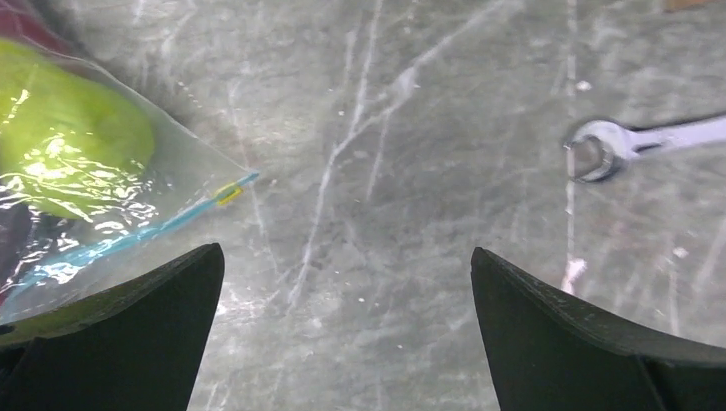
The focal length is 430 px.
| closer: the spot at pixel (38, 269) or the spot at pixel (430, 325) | the spot at pixel (38, 269) |
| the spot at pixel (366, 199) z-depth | 28.7 centimeters |
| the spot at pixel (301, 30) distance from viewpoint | 27.0 centimeters |
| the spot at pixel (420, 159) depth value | 28.7 centimeters |
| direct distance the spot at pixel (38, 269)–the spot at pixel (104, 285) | 9.3 centimeters |
